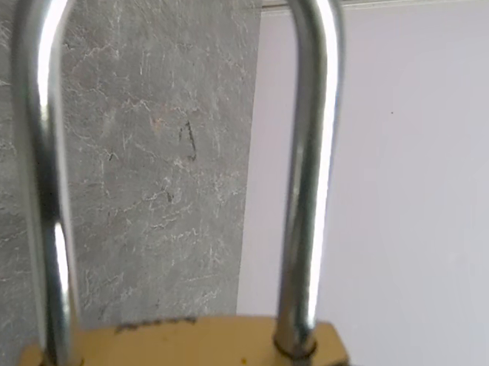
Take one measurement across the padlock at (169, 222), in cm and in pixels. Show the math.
Physical size ≈ 4.7 cm
Endpoints: (29, 224), (324, 221)
Apparent size = √((324 - 29)² + (224 - 221)²) = 295 px
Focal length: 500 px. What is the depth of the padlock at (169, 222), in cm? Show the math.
Distance = focal length × physical size / apparent size = 500 × 4.7 / 295 = 8.0 cm
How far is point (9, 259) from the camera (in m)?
0.25
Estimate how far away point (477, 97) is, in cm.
67.4
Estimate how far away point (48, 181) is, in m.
0.08
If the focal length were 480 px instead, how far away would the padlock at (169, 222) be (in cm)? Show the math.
Distance = focal length × physical size / apparent size = 480 × 4.7 / 295 = 7.6 cm
